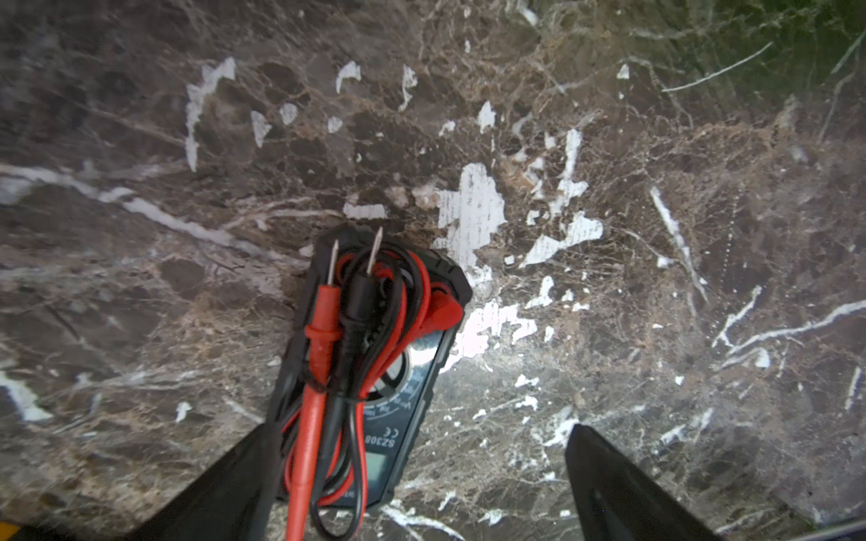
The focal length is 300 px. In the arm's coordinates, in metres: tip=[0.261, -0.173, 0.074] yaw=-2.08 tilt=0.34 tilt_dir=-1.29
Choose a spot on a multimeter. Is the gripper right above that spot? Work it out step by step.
Multimeter: at (375, 421)
Where the gripper would land: (404, 379)
Error right in the image: about -0.012 m
Error up in the image: about -0.018 m
Image right, in the arm's axes = (cos(yaw), sin(yaw)) = (cos(-2.08), sin(-2.08)) = (-0.487, -0.873)
Image up, in the arm's axes = (-sin(yaw), cos(yaw)) = (0.873, -0.487)
Move = error right * image right + error up * image up = -0.012 * (-0.487, -0.873) + (-0.018) * (0.873, -0.487) = (-0.010, 0.019) m
Target = tip + move = (0.261, -0.173) + (-0.010, 0.019) = (0.251, -0.154) m
Distance to move = sqrt((-0.010)^2 + 0.019^2) = 0.021 m
Lined up (within 0.02 m)? 0.021 >= 0.02, so no
